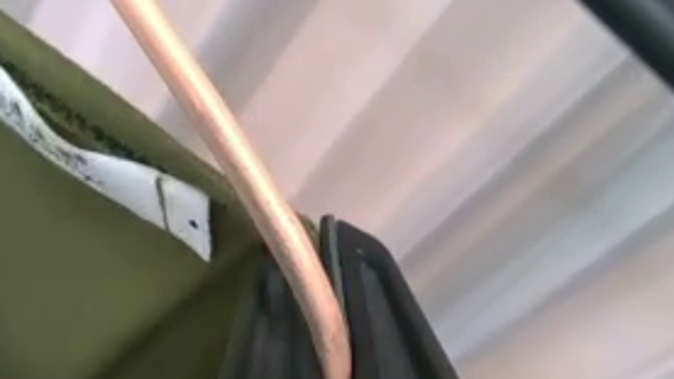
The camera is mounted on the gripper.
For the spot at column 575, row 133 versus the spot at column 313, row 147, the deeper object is the spot at column 313, row 147.
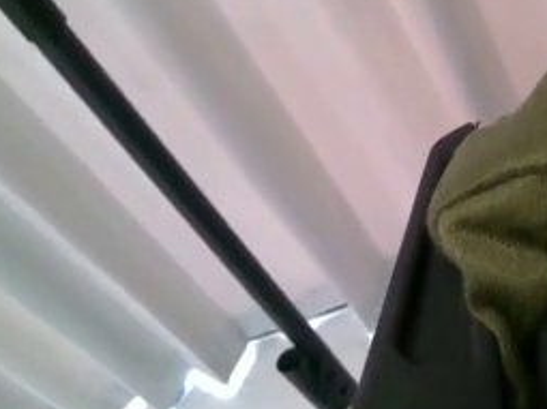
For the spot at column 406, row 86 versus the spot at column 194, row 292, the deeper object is the spot at column 194, row 292.
